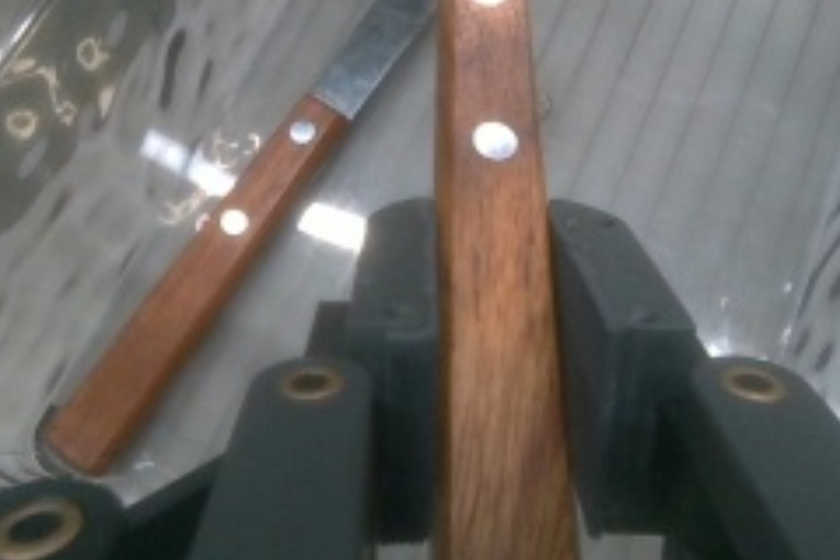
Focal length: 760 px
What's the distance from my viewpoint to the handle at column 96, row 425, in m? 0.164 meters, roughly.
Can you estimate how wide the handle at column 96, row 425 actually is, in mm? 14 millimeters or so.
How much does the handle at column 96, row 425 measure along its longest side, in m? around 0.098 meters
